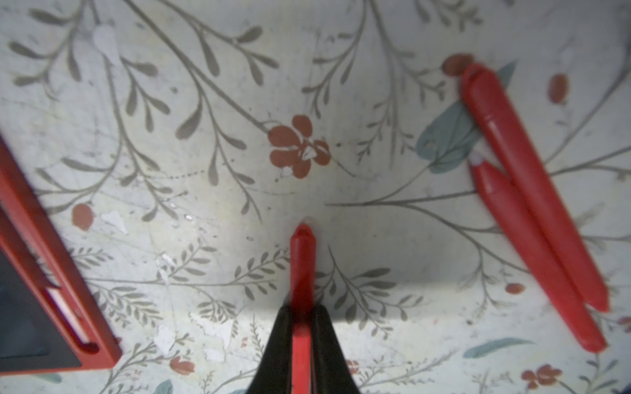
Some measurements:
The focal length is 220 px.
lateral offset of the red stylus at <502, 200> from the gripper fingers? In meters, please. Just about 0.064 m to the right.
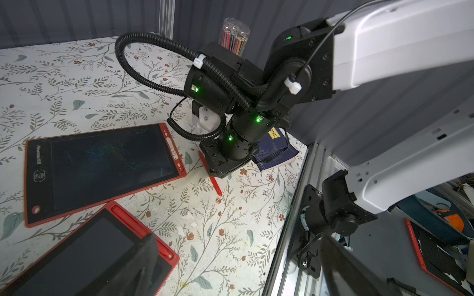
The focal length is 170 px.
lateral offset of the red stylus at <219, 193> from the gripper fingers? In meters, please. Just about 0.036 m to the left.
